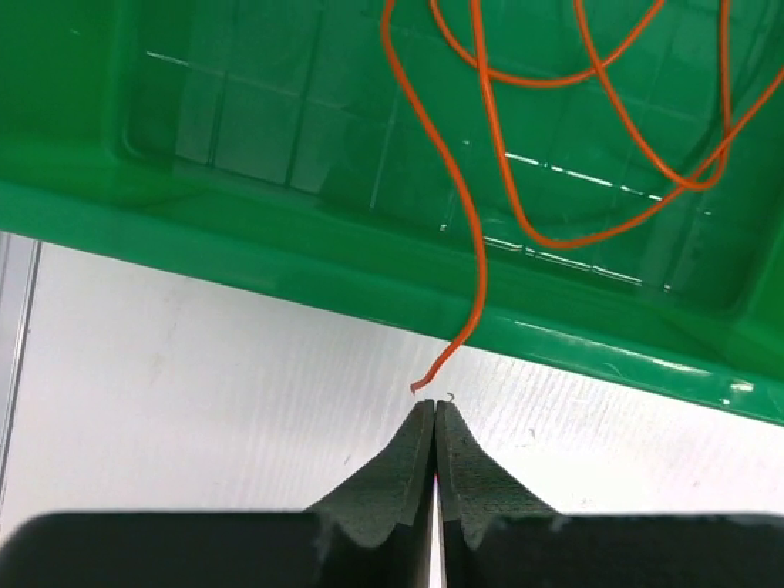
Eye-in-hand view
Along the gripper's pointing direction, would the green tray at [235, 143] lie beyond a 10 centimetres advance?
no
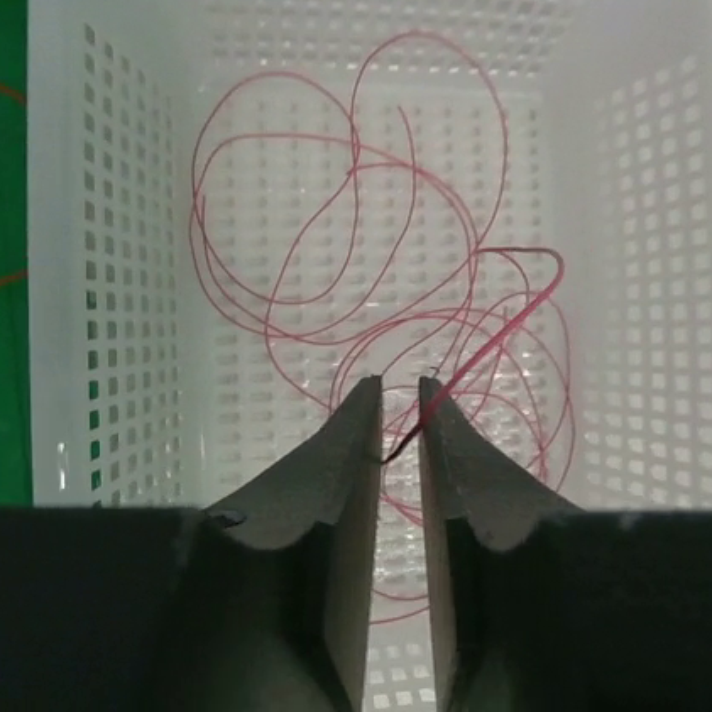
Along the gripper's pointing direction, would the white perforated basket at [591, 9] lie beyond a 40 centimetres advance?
no
